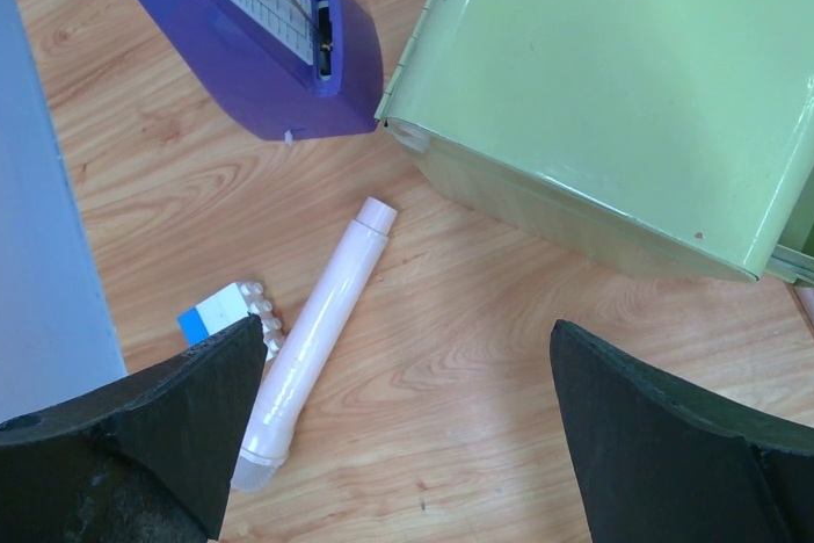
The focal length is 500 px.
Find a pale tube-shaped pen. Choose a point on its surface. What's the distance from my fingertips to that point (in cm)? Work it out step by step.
Where the fingertips would meet: pixel (406, 328), depth ~ 14.9 cm
Pale tube-shaped pen: pixel (298, 363), depth ~ 36.6 cm
Forward = object depth - fingertip depth = 36.6 - 14.9 = 21.7 cm
Right of the fingertips ~ -8.1 cm
Down from the fingertips ~ 5.1 cm
Straight-line distance = sqrt(forward**2 + right**2 + down**2) = sqrt(21.7**2 + (-8.1)**2 + 5.1**2) = 23.7 cm
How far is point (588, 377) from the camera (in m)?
0.118
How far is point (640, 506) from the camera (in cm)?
9.2
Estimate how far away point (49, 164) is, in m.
0.451
